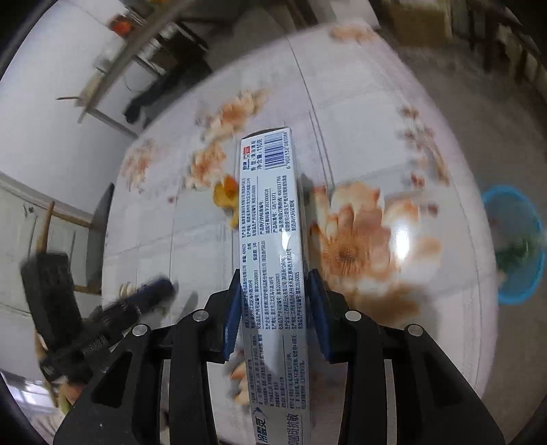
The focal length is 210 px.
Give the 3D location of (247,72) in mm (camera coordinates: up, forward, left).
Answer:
(251, 281, 54)

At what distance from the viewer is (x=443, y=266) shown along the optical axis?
99 millimetres

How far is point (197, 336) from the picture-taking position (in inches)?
2.33

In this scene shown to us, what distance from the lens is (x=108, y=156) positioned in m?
0.96

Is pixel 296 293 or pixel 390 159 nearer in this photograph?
pixel 296 293

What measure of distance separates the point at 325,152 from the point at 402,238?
92 mm

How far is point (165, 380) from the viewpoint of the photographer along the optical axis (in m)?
0.16

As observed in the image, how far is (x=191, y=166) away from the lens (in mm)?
256

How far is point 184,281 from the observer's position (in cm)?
19.7

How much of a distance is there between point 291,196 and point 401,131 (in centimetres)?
11.9

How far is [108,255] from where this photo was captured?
33.4 cm

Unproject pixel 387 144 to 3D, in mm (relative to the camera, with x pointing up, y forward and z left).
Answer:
(62, 139, -83)

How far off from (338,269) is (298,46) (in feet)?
1.08

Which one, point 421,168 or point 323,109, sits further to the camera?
point 323,109

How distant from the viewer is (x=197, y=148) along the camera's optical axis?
264 mm

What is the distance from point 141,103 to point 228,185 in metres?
1.10

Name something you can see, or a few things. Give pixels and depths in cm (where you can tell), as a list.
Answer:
- toothpaste box (274,260): 8.8 cm
- blue bin (516,246)
- orange peel (226,197): 18.3 cm
